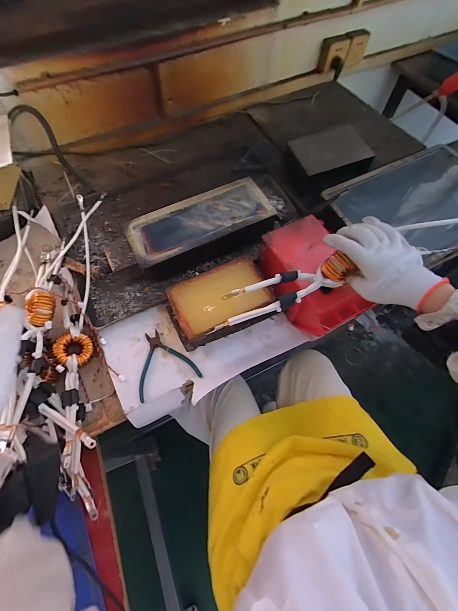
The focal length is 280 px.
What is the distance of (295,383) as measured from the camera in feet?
2.08

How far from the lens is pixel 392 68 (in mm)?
1199

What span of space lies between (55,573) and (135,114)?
43.04 inches

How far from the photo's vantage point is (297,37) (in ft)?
2.93

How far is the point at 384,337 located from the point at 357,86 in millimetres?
1271

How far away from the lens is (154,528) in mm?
911

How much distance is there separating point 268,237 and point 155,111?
68.1cm

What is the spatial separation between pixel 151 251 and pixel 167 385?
28.9cm

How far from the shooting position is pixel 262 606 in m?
0.19

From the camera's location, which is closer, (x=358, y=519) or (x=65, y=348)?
(x=358, y=519)

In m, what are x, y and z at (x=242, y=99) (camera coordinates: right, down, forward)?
(0.050, -0.744, 1.005)

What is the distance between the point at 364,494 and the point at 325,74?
1.30 m

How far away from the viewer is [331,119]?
102.0 centimetres

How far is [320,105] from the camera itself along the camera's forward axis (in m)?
1.03

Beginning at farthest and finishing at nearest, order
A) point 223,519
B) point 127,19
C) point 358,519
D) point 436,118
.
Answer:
point 436,118 > point 127,19 > point 223,519 > point 358,519

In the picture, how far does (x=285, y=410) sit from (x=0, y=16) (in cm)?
105.9

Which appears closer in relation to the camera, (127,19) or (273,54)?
(127,19)

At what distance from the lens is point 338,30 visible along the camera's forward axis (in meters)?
0.95

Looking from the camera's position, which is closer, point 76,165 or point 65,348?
point 65,348

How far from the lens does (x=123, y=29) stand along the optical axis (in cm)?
69.7

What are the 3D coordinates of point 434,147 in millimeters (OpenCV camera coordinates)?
(612, -469, 827)

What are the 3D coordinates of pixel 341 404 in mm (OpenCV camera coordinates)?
(233, 203, 573)

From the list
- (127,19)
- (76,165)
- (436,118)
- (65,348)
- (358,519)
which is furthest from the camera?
(436,118)
